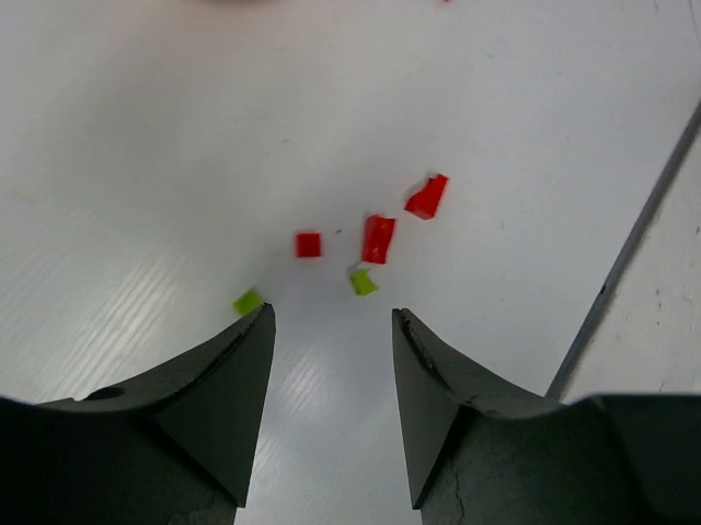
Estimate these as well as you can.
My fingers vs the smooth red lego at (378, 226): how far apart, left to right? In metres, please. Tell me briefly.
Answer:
Should be 0.024 m right.
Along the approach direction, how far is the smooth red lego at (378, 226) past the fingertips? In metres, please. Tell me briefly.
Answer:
0.127 m forward.
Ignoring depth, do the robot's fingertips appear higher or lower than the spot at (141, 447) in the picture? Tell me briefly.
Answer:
The robot's fingertips are higher in the picture.
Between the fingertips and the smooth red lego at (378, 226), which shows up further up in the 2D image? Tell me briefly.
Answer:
The smooth red lego at (378, 226) is further up in the 2D image.
